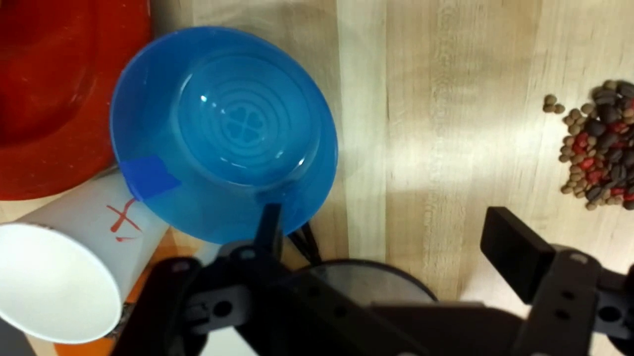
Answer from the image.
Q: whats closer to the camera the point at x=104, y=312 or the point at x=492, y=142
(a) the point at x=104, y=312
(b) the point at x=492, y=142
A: a
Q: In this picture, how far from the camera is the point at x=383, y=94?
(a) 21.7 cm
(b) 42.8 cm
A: a
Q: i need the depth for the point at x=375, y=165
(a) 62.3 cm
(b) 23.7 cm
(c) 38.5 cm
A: b
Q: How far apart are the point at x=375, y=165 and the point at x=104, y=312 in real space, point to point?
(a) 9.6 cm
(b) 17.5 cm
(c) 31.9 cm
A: b
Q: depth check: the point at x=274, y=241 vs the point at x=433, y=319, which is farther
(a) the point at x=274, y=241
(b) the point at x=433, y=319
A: a
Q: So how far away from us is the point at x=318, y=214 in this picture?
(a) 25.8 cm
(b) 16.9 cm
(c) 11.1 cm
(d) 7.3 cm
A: a
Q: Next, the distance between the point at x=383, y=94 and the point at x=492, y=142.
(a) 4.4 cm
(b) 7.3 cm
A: b
